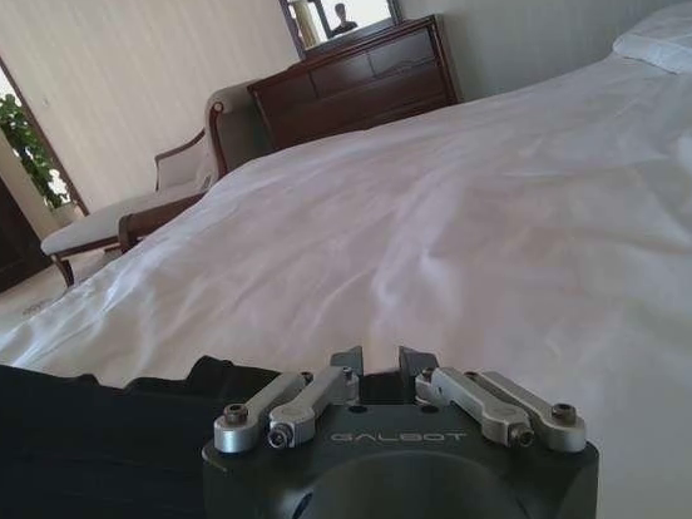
Q: Which is further off, point (x=611, y=31) or point (x=685, y=316)?
A: It's point (x=611, y=31).
Q: How far away does point (x=233, y=102) sit from the point where this was shot? (Unit: m) Round it.
A: Around 2.8 m.
Q: between point (x=202, y=98) and point (x=248, y=233) which is further from camera
A: Point (x=202, y=98) is more distant.
Q: What depth does the camera see point (x=359, y=35) at? (Unit: m) Round it.
A: Around 3.1 m.
Q: Camera distance of point (x=576, y=296)? (Unit: m) Round it.
A: Estimated at 0.3 m.
